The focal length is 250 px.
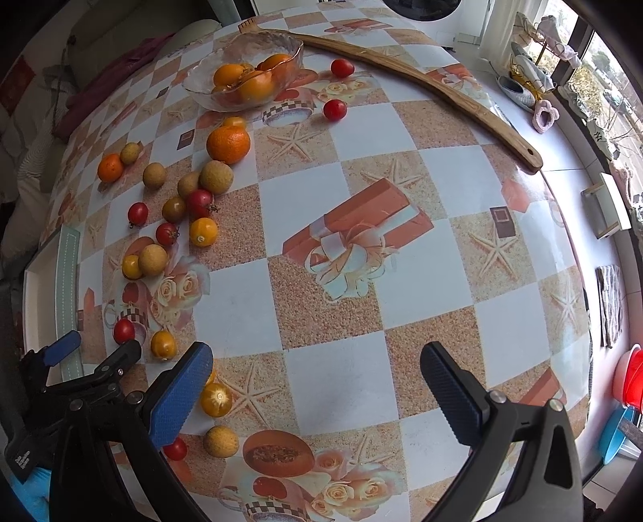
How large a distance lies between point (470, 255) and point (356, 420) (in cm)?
13.7

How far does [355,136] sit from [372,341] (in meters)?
0.160

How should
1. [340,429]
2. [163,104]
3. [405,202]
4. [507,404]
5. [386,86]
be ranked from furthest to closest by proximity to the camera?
[163,104] → [386,86] → [405,202] → [340,429] → [507,404]

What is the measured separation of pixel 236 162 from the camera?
0.192 metres

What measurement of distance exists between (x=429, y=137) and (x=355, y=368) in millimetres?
193

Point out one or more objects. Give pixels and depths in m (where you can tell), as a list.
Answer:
- yellow tomato (216,398): 0.139 m
- glass bowl (200,86)
- long wooden back scratcher (457,98): 0.165 m

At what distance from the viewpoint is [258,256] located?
171 mm

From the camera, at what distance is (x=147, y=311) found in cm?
17.7

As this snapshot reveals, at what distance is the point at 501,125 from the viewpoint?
153 millimetres

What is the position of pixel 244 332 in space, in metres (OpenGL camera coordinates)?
(-0.048, -0.040, -0.162)

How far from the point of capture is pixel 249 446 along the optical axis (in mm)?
144

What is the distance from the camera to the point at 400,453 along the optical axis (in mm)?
128

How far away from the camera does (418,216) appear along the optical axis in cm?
16.0

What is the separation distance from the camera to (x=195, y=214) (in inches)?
6.81

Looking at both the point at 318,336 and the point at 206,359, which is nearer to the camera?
the point at 206,359

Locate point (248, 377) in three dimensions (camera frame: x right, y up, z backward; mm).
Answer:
(-46, -71, -156)

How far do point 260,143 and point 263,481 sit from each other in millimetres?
277

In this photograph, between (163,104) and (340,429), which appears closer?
(340,429)
